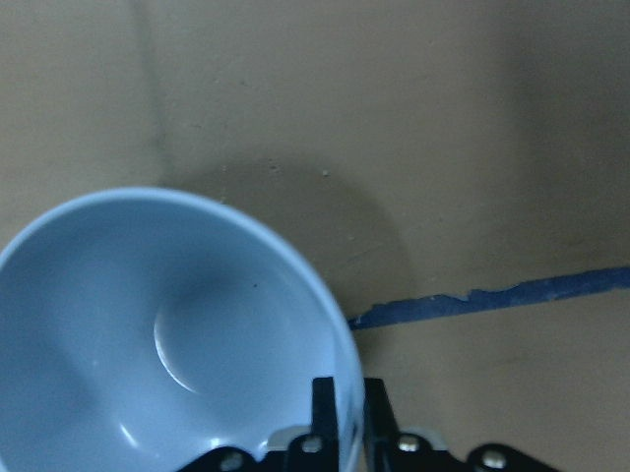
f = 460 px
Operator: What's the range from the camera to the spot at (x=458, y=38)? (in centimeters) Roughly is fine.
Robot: 19 centimetres.
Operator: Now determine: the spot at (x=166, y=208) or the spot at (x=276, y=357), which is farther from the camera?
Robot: The spot at (x=276, y=357).
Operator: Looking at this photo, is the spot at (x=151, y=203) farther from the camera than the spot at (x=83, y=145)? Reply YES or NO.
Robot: NO.
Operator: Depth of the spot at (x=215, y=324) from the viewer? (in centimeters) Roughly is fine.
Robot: 19 centimetres.
